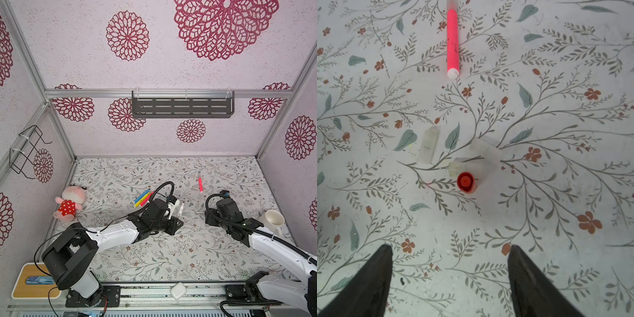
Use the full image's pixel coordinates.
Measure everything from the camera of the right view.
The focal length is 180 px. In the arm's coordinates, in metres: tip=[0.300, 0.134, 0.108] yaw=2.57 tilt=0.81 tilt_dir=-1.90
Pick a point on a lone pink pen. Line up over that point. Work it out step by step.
Lone pink pen: pixel (452, 41)
Spot straight below the gripper: (470, 235)
Offset right in the picture: about -0.012 m
Offset up in the picture: about 0.223 m
Picture right, in the arm's axes = (cos(yaw), sin(yaw)) = (cos(2.57), sin(2.57)) = (-0.841, 0.541)
Picture up, in the arm's axes = (-sin(yaw), cos(yaw)) = (-0.541, -0.841)
Move = offset right * picture right + offset up * picture up = -0.012 * (-0.841, 0.541) + 0.223 * (-0.541, -0.841) = (-0.111, -0.194) m
Target = tip + move = (0.300, 0.134) + (-0.111, -0.194) = (0.189, -0.060) m
Length of the move = sqrt((-0.111)^2 + (-0.194)^2) = 0.224 m
Already lined up (within 0.02 m)? 0.224 >= 0.02, so no
